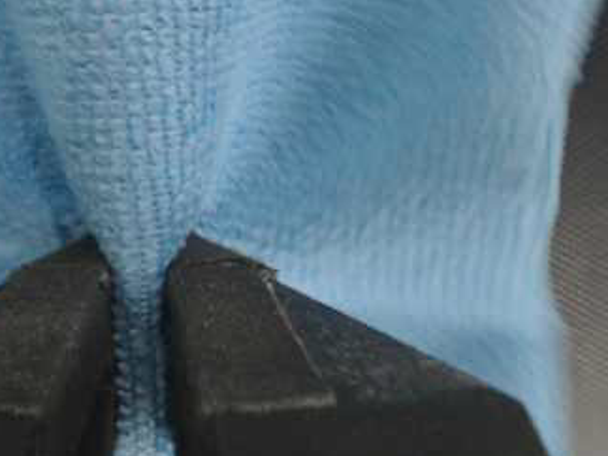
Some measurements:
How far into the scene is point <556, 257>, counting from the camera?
19.5 cm.
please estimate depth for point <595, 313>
19.9 cm.
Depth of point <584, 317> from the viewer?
19.9 cm.
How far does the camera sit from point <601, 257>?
19.5 cm.
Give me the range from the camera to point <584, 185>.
19.2 cm.
